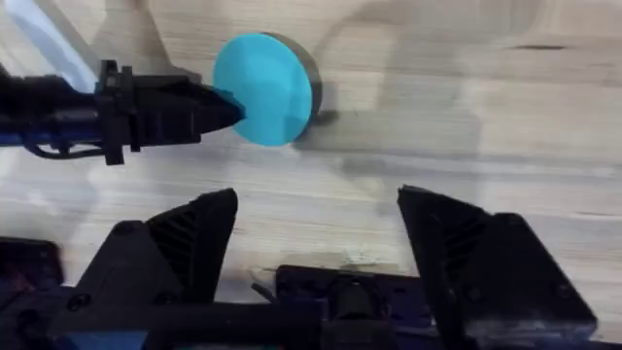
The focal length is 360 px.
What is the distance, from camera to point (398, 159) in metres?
0.392

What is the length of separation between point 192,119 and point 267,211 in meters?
0.157

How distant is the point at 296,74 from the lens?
13.75 inches

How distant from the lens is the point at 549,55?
0.346 m

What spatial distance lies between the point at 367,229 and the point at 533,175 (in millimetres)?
190

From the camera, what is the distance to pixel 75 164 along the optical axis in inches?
16.84

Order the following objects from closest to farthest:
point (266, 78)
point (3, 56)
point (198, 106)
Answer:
point (198, 106) < point (266, 78) < point (3, 56)

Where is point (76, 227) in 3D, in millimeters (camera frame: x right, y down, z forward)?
(-308, 74, 457)

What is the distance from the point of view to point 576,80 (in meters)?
0.352

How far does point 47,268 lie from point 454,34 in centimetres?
56.1

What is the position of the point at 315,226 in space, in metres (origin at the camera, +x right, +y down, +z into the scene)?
(0.000, 0.068, 0.428)

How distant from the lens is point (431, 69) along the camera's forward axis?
14.14 inches

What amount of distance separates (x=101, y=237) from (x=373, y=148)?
365 millimetres

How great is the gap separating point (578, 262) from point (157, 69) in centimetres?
52.3

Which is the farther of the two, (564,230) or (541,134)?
(564,230)

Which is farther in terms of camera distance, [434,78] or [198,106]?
[434,78]

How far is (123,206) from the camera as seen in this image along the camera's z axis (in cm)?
44.1

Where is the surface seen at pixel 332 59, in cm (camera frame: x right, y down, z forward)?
(1.8, -11.3, 36.4)

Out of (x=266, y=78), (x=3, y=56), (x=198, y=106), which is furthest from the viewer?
(x=3, y=56)

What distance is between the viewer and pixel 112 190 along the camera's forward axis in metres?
0.435

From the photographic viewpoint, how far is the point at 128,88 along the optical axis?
280mm

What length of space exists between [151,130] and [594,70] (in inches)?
16.53

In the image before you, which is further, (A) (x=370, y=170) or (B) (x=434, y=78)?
(A) (x=370, y=170)
